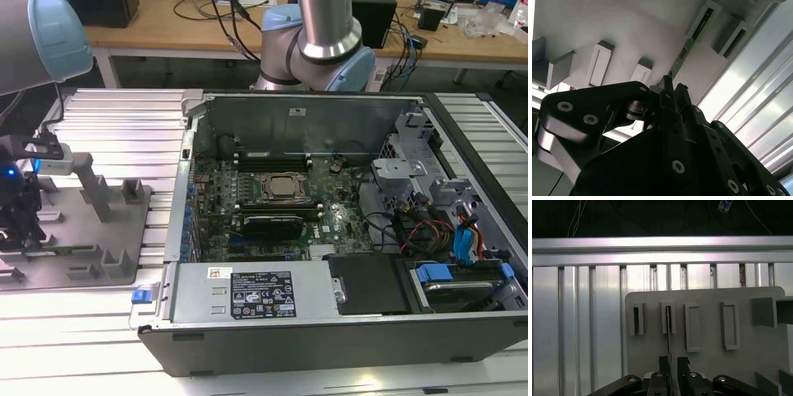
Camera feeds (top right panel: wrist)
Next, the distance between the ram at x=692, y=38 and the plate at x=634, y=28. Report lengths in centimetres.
about 6.2 cm
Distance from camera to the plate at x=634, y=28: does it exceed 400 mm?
no
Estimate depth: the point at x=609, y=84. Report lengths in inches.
about 8.1 in
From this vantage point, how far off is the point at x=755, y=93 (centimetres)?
about 21.2 cm
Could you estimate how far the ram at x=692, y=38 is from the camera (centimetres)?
about 15.6 cm
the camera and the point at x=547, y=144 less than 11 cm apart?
yes
